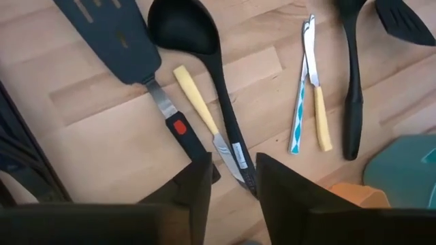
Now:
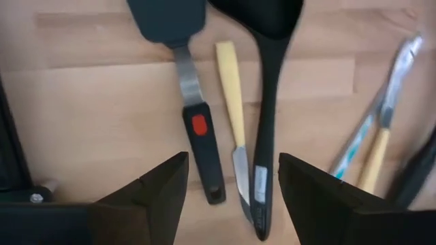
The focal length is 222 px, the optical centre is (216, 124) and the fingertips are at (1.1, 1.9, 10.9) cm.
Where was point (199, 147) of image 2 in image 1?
[186, 143]
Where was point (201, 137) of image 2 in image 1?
[185, 135]
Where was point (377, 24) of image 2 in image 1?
[278, 18]
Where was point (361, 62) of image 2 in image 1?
[280, 47]
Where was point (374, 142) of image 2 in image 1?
[314, 99]
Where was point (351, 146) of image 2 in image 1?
[298, 107]
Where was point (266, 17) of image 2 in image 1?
[198, 42]
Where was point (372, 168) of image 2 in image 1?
[320, 118]
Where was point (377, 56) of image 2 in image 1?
[289, 38]
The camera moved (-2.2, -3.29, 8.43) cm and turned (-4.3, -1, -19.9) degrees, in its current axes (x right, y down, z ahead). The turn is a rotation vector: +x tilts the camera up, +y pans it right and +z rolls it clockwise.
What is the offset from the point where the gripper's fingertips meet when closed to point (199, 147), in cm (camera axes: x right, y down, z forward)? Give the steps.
In image 1: (186, 143)
Lens distortion: small
Without the rotation = (186, 143) rotated by (4.3, 1, 19.9) degrees = (188, 116)
Disparity in y = 116 - 147 = -31 px
Pixels from centre = 116 - 124 = -8 px
Depth = (focal length * move down - pixels from centre * move ahead) / disparity = (222 * (-3.29) - (-8) * 8.43) / (-31) = (-730.38 - (-67.44)) / (-31) = -662.94 / (-31) = 21.4 cm
Right of the camera = (x - centre x) * depth / focal length = (199 - 216) * 21.4 / 222 = -1.6 cm
Down from the camera = (y - centre y) * depth / focal length = (147 - 124) * 21.4 / 222 = 2.2 cm
From the fingertips = (right, down, depth) - fingertips = (-1.6, 2.2, 21.4) - (1.1, 1.9, 10.9) = (-2.7, 0.3, 10.5) cm
Between the fingers? no
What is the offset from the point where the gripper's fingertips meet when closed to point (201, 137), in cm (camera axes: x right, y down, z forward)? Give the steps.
In image 1: (185, 135)
Lens distortion: small
Without the rotation = (185, 135) rotated by (4.3, 1, 19.9) degrees = (190, 108)
Disparity in y = 108 - 137 = -29 px
Pixels from centre = 108 - 124 = -16 px
Depth = (focal length * move down - pixels from centre * move ahead) / disparity = (222 * (-3.29) - (-16) * 8.43) / (-29) = (-730.38 - (-134.88)) / (-29) = -595.5 / (-29) = 20.5 cm
Right of the camera = (x - centre x) * depth / focal length = (201 - 216) * 20.5 / 222 = -1.4 cm
Down from the camera = (y - centre y) * depth / focal length = (137 - 124) * 20.5 / 222 = 1.2 cm
From the fingertips = (right, down, depth) - fingertips = (-1.4, 1.2, 20.5) - (1.1, 1.9, 10.9) = (-2.5, -0.7, 9.6) cm
Between the fingers? no
